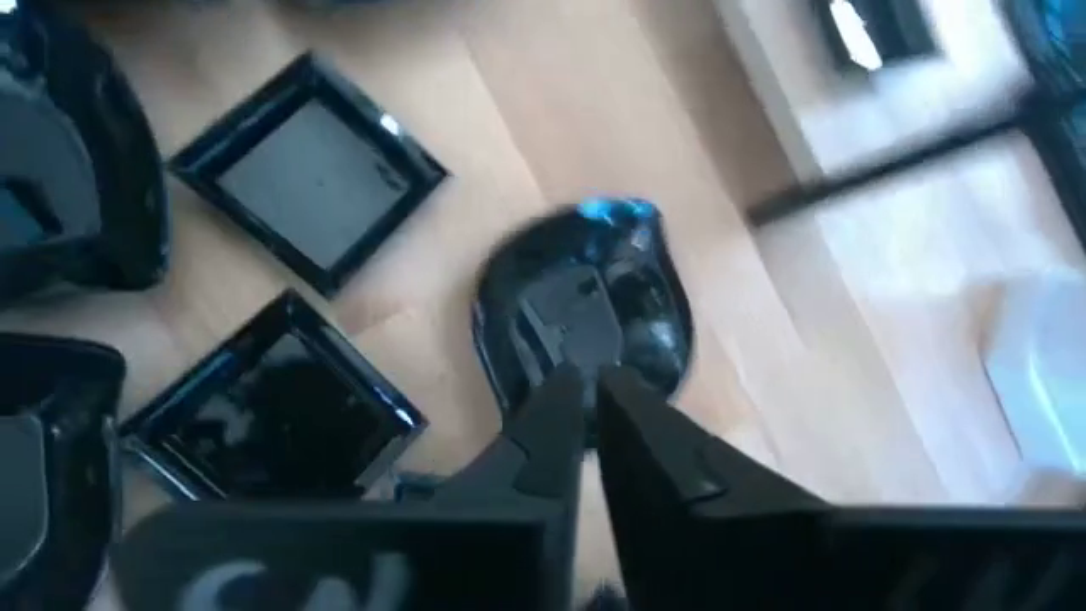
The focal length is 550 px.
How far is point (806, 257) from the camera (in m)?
0.281
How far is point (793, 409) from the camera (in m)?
0.254
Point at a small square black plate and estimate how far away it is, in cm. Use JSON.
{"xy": [307, 163], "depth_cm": 18.7}
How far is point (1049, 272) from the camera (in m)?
0.331
